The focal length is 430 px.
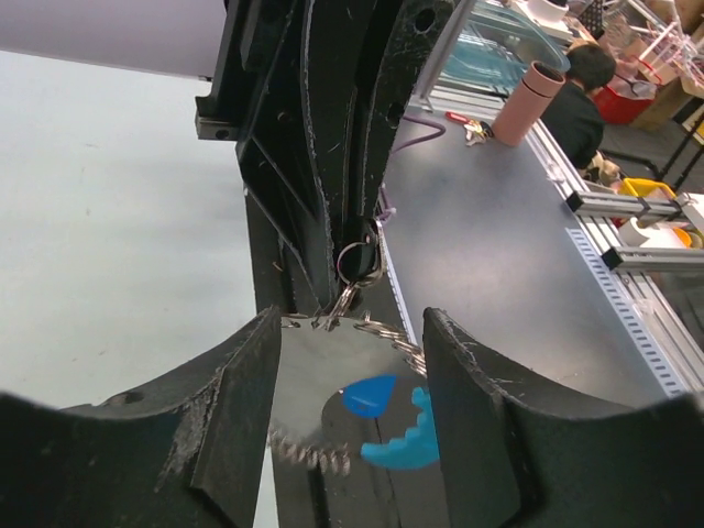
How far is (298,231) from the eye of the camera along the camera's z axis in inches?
7.29

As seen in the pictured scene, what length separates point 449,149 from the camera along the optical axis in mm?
727

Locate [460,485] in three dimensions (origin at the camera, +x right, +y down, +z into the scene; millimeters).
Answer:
(24, 50, 98)

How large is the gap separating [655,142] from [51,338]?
3.94 metres

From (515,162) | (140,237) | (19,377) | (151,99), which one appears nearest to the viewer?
(19,377)

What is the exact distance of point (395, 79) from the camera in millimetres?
155

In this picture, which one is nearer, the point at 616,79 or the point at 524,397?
the point at 524,397

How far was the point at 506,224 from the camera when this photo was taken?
65.0 cm

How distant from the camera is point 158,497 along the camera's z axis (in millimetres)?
63

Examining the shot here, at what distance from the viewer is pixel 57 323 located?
36.7cm

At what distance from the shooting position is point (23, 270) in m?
0.39

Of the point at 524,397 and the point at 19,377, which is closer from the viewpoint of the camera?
the point at 524,397

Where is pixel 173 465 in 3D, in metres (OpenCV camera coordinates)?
(-0.027, 0.029, 0.063)

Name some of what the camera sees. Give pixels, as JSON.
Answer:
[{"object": "keyring", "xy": [358, 261]}]

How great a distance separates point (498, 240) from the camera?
2.041ft

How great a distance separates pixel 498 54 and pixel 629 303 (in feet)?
2.28

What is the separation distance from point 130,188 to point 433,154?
1.485ft

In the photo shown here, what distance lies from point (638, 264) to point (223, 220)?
2.042 feet
